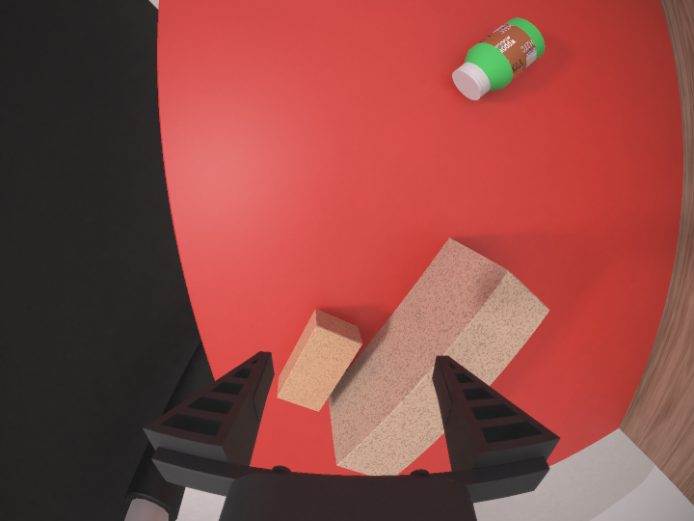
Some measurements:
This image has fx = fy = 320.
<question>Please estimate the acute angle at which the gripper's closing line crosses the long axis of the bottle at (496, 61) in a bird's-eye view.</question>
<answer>43 deg.</answer>
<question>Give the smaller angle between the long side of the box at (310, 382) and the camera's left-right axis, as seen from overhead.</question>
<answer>62 deg.</answer>
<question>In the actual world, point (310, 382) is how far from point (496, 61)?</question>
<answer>0.306 m.</answer>
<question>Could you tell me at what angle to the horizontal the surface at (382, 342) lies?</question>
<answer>90 deg.</answer>
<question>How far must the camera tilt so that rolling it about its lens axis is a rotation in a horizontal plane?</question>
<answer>18 deg.</answer>
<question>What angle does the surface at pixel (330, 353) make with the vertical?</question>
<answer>90 deg.</answer>
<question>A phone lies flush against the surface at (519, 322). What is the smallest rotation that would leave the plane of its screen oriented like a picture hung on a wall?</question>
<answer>90 deg.</answer>
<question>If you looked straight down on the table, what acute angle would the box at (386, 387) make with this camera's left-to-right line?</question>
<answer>55 deg.</answer>
